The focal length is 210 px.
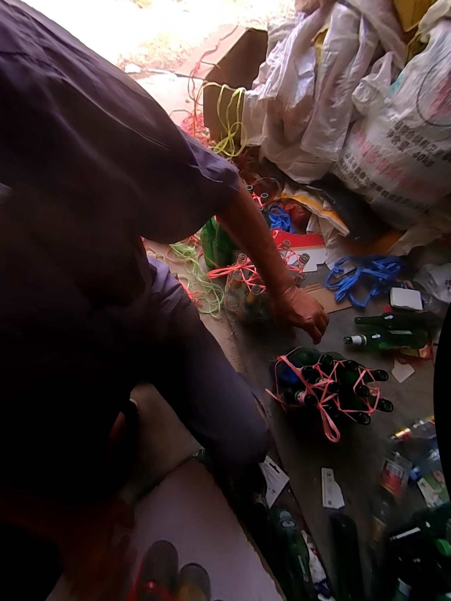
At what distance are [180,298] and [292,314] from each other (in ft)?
0.76

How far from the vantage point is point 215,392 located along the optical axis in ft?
1.03

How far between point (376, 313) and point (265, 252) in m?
0.63

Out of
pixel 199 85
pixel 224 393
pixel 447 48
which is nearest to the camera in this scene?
pixel 224 393

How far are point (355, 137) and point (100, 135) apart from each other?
0.90 metres

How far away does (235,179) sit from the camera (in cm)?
31.5

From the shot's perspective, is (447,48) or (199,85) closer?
(447,48)

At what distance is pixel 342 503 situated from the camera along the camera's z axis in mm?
619

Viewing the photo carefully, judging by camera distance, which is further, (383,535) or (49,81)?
(383,535)

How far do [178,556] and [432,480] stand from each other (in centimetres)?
76.2

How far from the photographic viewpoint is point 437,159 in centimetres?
57.6

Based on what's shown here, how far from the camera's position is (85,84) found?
5.49 inches

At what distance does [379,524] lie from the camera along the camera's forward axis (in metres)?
0.58

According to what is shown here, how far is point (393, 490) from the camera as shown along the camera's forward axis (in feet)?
1.92

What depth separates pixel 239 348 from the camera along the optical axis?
0.78m

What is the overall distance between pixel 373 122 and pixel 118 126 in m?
0.86

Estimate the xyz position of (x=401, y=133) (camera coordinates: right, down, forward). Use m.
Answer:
(0.507, -0.482, 0.594)

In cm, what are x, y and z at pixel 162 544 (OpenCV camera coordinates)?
(-12.5, 48.3, 40.7)

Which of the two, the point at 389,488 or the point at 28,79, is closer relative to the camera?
the point at 28,79

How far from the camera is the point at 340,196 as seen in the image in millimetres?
806

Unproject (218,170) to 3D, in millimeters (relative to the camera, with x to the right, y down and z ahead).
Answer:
(-9, -180, 284)

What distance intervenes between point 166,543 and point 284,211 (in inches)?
43.09

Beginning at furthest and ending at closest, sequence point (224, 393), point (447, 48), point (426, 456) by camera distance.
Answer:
point (426, 456), point (447, 48), point (224, 393)
